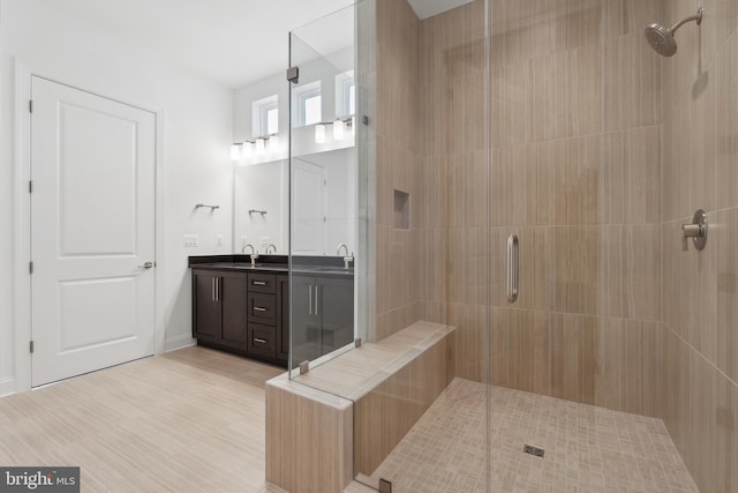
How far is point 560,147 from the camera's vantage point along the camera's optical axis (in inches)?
55.7

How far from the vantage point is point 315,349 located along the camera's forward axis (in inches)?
69.9

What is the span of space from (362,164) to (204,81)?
9.34ft

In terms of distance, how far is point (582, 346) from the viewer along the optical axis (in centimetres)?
140

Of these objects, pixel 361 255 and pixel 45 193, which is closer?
pixel 361 255

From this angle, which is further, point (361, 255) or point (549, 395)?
point (361, 255)

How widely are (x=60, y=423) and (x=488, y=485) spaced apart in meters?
2.34

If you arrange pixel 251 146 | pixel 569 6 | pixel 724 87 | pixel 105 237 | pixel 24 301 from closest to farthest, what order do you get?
pixel 724 87, pixel 569 6, pixel 24 301, pixel 105 237, pixel 251 146

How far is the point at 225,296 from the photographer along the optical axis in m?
3.19

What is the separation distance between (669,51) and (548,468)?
5.31ft

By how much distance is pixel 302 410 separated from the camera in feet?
4.48

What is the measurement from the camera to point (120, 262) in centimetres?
292

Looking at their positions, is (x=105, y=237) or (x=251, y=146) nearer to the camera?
(x=105, y=237)

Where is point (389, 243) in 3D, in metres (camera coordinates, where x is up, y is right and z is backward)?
(0.02, 0.10, -1.67)

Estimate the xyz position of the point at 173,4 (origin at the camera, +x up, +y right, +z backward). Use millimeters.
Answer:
(1805, -1457, -2502)

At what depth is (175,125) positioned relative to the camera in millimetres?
3346

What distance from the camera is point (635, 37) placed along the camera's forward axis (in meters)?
1.34

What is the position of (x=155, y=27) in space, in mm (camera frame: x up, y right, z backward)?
(1814, -1771, -2779)

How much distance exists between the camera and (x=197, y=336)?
3447 mm

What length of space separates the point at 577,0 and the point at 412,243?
1.23 m

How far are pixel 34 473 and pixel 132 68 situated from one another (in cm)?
308

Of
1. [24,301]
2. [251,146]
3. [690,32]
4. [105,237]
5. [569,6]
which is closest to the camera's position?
[690,32]

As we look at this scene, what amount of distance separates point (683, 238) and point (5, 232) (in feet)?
12.5
